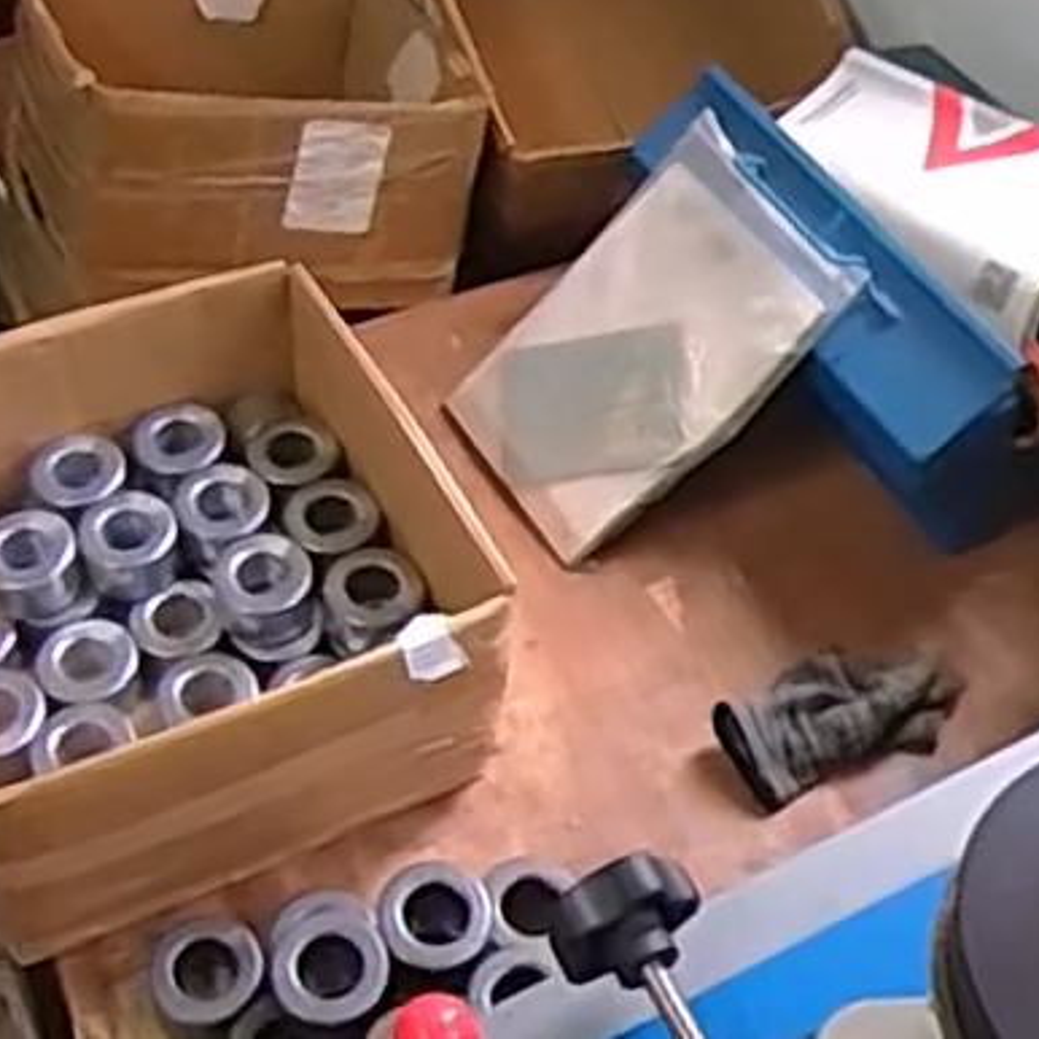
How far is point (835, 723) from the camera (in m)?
0.99
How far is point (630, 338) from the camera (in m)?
1.11
